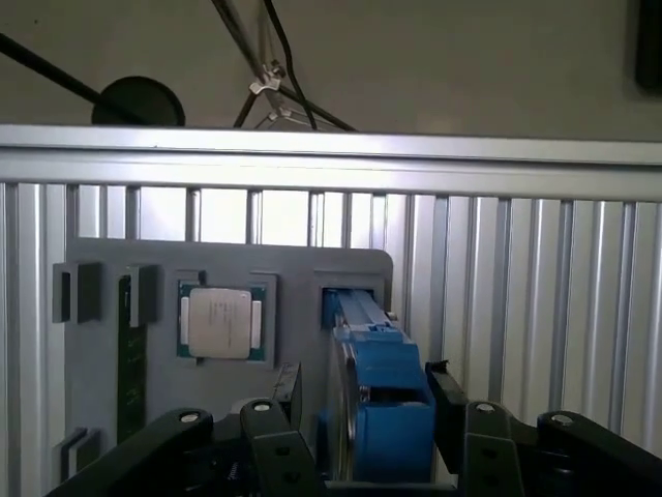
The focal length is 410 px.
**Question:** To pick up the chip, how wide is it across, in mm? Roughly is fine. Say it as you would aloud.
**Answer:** Fifty-one millimetres

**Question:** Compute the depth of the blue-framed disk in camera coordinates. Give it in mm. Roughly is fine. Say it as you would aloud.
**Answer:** One hundred fifteen millimetres

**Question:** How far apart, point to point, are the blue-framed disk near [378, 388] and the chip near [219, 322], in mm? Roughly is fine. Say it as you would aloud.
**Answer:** One hundred fifty-one millimetres

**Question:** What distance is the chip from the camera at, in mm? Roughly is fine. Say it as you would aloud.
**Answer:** Two hundred forty-four millimetres

